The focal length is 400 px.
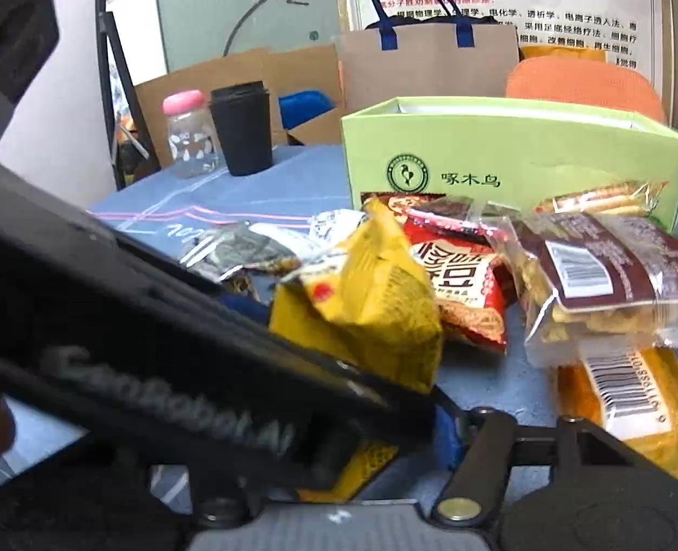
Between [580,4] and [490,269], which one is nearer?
[490,269]

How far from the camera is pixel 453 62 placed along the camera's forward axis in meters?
0.814

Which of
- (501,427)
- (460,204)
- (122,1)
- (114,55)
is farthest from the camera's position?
(122,1)

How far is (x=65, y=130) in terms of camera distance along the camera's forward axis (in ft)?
2.250

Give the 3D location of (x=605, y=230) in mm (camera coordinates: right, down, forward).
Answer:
(122, -22, 158)

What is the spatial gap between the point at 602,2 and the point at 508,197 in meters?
0.975

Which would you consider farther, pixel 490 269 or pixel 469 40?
pixel 469 40

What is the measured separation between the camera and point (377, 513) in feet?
0.180

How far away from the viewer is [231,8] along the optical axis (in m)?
1.229

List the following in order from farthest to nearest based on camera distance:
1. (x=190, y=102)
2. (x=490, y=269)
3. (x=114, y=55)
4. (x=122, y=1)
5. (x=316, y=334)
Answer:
(x=122, y=1)
(x=114, y=55)
(x=190, y=102)
(x=490, y=269)
(x=316, y=334)

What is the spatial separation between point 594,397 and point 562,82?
776 millimetres

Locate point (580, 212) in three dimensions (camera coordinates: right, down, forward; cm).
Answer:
(12.1, -3.3, 17.7)

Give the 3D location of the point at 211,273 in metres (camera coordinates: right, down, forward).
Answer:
(-0.058, -0.001, 0.180)

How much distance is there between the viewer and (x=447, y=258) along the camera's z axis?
0.714 feet

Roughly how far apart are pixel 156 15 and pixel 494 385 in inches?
73.53

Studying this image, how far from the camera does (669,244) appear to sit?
0.140m

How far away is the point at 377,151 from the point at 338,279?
9.20 inches

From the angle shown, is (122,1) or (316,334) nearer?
(316,334)

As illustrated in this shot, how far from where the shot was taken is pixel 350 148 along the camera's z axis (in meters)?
0.327

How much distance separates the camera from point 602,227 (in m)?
0.160

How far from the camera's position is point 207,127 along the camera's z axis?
581 millimetres

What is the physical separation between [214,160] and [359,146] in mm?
370

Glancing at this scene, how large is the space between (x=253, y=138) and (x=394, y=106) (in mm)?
203
